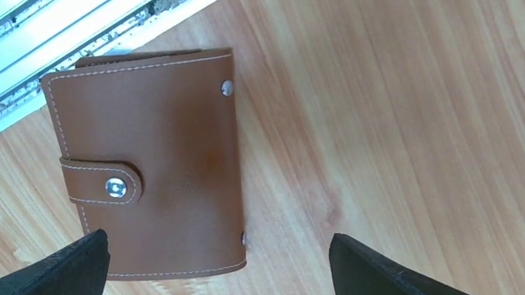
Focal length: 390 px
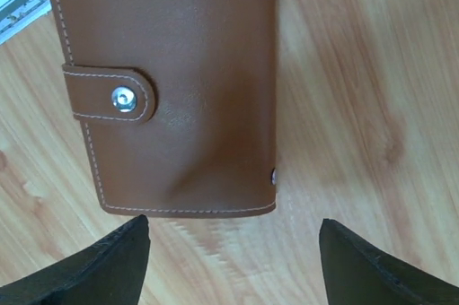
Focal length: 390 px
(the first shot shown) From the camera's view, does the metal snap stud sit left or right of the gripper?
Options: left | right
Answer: left
